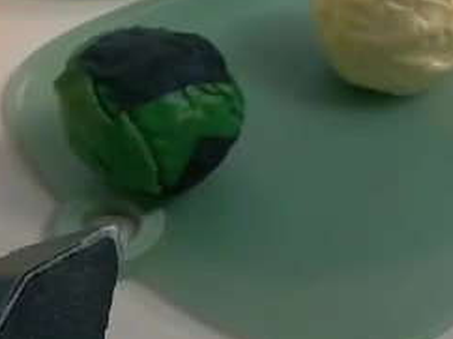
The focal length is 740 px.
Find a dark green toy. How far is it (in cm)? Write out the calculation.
Pixel: (152, 109)
Edges: (112, 32), (190, 188)
Apparent size = √((190 - 112)² + (188 - 32)²) = 174 px
True size ≈ 5.4 cm
Depth = focal length × true size / apparent size = 740 × 5.4 / 174 = 23.0 cm
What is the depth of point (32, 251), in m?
0.084
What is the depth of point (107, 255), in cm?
9.5
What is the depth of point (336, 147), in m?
0.285
